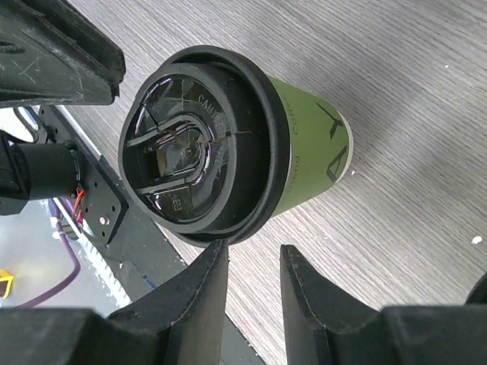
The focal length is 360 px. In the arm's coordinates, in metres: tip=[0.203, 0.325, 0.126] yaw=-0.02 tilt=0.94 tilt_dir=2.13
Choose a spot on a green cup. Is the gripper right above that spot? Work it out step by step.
Green cup: at (226, 145)
Where the gripper would land: (355, 219)
Gap right in the image ≈ -0.004 m
Gap up in the image ≈ 0.043 m
Image right, in the arm's axes = (cos(yaw), sin(yaw)) = (cos(-0.02), sin(-0.02)) = (1.000, -0.020)
Image up, in the arm's axes = (-sin(yaw), cos(yaw)) = (0.020, 1.000)
Move = gap right * image right + gap up * image up = -0.004 * (1.000, -0.020) + 0.043 * (0.020, 1.000) = (-0.003, 0.043) m
Target = tip + move = (0.203, 0.325) + (-0.003, 0.043) = (0.200, 0.368) m
Distance to move = sqrt((-0.003)^2 + 0.043^2) = 0.043 m
Lined up (within 0.02 m)? 0.043 >= 0.02, so no
